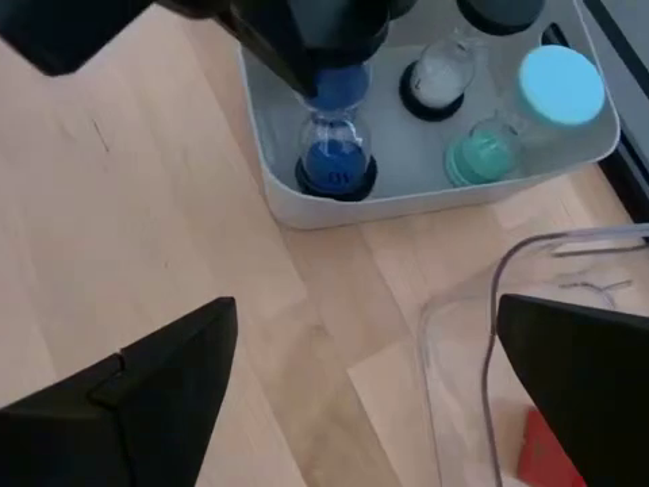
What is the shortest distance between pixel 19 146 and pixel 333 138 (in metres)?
0.189

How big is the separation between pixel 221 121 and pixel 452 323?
0.642ft

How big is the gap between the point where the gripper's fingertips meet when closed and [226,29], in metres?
0.112

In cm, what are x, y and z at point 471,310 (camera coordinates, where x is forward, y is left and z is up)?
(28.1, -9.4, -4.3)

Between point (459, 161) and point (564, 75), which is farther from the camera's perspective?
point (459, 161)

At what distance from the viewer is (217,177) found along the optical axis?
27.4 centimetres

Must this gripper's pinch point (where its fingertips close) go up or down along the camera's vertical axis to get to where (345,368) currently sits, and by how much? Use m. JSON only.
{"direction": "down", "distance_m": 0.055}

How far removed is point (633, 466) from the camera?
6.7cm

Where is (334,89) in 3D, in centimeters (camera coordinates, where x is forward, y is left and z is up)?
(18.0, -0.4, 6.3)

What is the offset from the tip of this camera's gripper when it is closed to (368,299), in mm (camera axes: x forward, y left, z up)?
(163, -15, -16)

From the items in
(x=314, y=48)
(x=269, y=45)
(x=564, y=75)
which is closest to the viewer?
(x=269, y=45)

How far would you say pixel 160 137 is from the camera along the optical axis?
27.4 centimetres

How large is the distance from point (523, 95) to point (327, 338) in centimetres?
16.7

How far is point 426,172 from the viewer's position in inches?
11.68

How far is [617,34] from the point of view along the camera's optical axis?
1472 millimetres

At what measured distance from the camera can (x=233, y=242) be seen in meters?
0.266

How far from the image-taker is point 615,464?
0.071 metres

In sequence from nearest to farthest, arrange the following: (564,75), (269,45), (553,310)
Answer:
(553,310), (269,45), (564,75)

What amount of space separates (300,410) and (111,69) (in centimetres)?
24.0

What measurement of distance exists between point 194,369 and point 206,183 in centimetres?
20.5

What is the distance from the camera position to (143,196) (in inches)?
10.39

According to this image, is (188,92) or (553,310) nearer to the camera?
(553,310)

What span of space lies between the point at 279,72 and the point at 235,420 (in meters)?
0.183

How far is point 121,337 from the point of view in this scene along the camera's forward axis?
0.244m

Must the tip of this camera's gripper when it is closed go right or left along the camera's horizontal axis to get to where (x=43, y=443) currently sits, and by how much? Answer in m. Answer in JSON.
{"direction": "left", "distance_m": 0.042}

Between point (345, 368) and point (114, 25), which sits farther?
point (345, 368)

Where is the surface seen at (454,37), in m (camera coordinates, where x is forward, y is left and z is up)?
(0.251, -0.075, 0.118)
